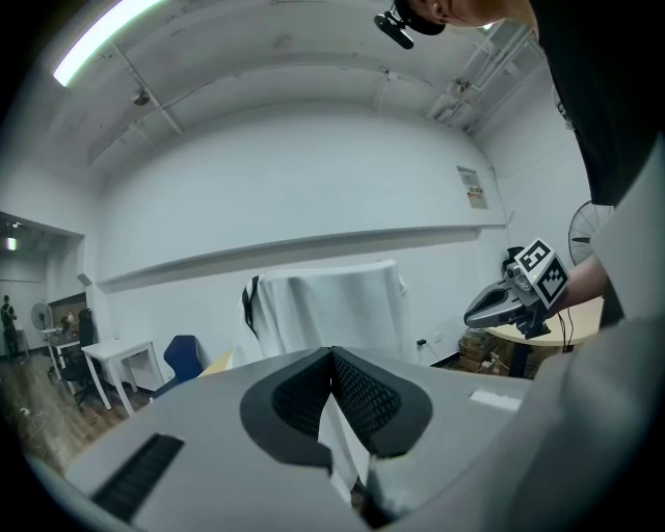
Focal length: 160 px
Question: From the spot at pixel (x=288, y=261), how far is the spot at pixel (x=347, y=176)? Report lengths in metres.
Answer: 0.870 metres

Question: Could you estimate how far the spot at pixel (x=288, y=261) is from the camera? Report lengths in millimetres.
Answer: 1234 millimetres

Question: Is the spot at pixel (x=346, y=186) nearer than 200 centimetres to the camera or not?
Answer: yep

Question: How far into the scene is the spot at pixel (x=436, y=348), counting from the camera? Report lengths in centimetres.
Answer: 133.6 centimetres

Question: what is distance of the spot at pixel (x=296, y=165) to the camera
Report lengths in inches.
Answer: 46.6 inches

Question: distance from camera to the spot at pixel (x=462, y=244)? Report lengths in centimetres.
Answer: 143.5 centimetres

